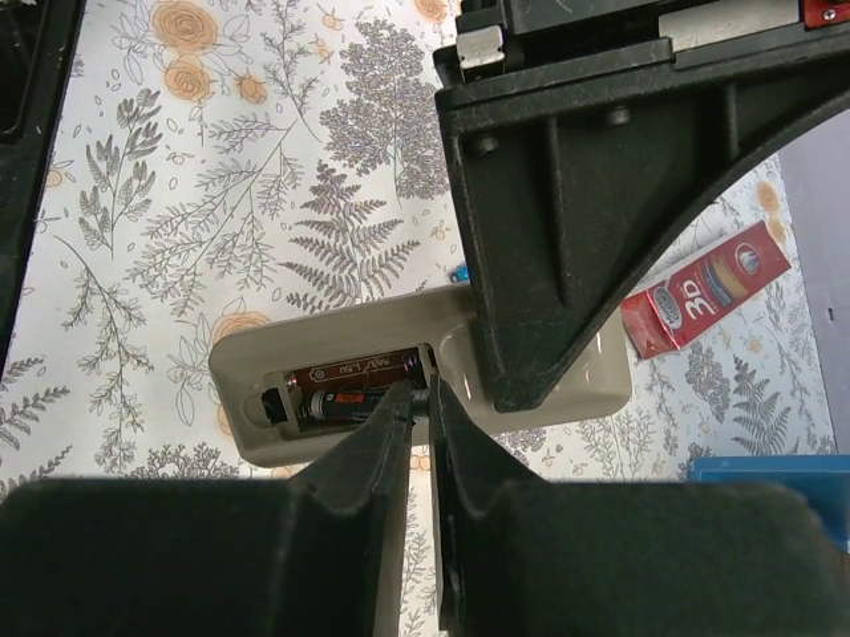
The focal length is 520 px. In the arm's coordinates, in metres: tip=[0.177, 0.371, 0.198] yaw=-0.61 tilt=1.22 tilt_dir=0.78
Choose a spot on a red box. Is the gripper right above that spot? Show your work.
Red box: at (704, 288)
Where the gripper would land: (418, 392)
Gap right in the picture ~ 0.331 m
Gap up in the picture ~ 0.137 m
Picture right, in the arm's axes = (cos(yaw), sin(yaw)) = (cos(-0.61), sin(-0.61)) = (0.820, -0.573)
Picture up, in the arm's axes = (-sin(yaw), cos(yaw)) = (0.573, 0.820)
Move = gap right * picture right + gap up * picture up = 0.331 * (0.820, -0.573) + 0.137 * (0.573, 0.820) = (0.350, -0.077) m
New position = tip + move = (0.177, 0.371) + (0.350, -0.077) = (0.527, 0.294) m
Length of the move = sqrt(0.350**2 + (-0.077)**2) = 0.358 m
Lined up (within 0.02 m)? 0.358 >= 0.02, so no
